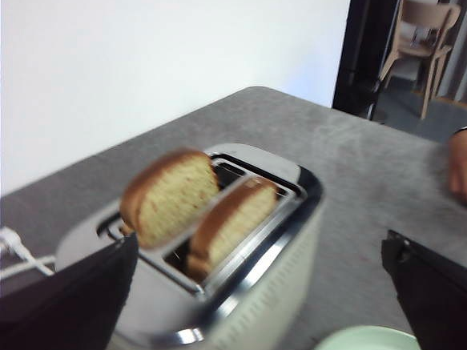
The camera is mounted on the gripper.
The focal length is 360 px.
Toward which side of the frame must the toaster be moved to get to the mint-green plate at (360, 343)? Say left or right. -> right
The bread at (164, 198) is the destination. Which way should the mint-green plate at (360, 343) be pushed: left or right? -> left
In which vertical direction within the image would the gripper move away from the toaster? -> up
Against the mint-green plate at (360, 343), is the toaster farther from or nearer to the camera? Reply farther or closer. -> closer
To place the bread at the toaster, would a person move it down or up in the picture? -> down
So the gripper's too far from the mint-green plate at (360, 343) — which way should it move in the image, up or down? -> down
